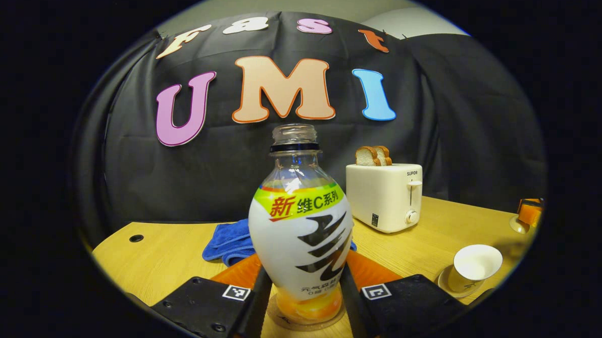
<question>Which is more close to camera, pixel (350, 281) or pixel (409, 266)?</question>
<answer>Pixel (350, 281) is closest.</answer>
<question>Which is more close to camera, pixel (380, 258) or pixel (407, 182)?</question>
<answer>Pixel (380, 258) is closest.</answer>
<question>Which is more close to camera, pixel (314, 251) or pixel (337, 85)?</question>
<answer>Pixel (314, 251) is closest.</answer>
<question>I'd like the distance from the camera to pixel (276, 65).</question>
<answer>Approximately 18.9 in.</answer>
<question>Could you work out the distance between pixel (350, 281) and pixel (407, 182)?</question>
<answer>Approximately 10.6 in.</answer>
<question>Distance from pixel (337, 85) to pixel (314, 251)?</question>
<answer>About 25.3 in.</answer>
